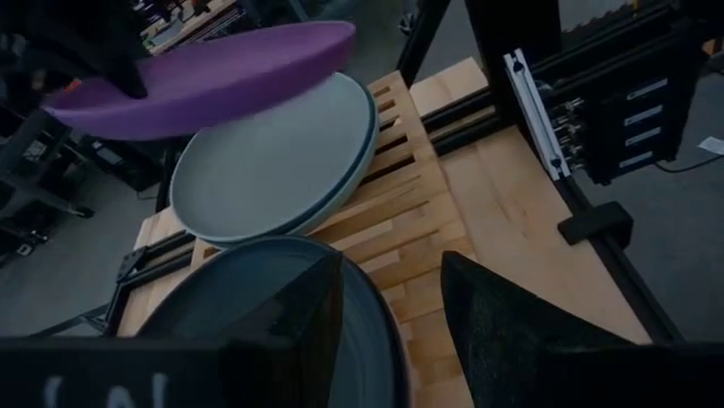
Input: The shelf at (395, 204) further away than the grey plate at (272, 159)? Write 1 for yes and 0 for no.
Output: 0
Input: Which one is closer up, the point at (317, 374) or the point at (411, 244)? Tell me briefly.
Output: That's the point at (317, 374).
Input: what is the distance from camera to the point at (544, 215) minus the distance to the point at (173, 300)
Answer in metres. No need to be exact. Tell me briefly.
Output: By about 0.15m.
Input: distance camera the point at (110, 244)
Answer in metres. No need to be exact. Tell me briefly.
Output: Roughly 2.70m from the viewpoint.
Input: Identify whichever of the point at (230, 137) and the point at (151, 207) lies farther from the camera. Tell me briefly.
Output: The point at (151, 207) is farther.
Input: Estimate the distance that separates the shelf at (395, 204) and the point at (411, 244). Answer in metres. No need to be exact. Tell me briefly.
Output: 0.04m
